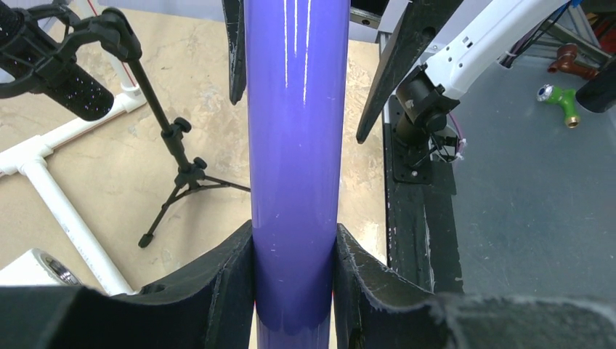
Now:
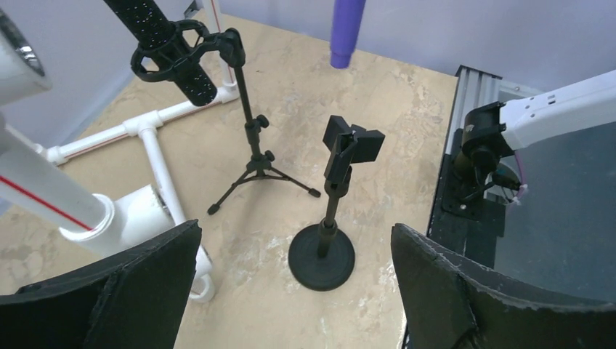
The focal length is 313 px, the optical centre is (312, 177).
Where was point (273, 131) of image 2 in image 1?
[197, 134]
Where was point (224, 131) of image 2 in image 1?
[137, 145]
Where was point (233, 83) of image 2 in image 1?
[135, 86]
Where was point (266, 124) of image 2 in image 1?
[187, 128]
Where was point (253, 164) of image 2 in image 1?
[182, 177]
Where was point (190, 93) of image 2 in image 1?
[75, 105]
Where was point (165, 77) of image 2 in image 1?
[25, 88]
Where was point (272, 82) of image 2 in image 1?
[183, 78]
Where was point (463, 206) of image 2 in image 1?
[414, 173]
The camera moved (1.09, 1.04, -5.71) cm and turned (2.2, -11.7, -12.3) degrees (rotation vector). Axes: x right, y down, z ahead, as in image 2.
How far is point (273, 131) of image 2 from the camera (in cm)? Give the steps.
Same point in image 1: (197, 134)
Lens distortion: small
With the camera's turn undone = (197, 134) rotated by (-2.2, 11.7, 12.3) degrees = (275, 132)
Parallax in x = 275 - 273 = 2 px, too small to triangulate
Depth: about 64.7 cm
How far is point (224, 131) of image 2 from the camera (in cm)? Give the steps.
Same point in image 1: (137, 145)
Lens distortion: small
With the camera's turn undone = (137, 145) rotated by (-2.2, 11.7, 12.3) degrees = (222, 132)
Parallax in x = 222 - 224 = -2 px, too small to triangulate
Depth: about 64.3 cm
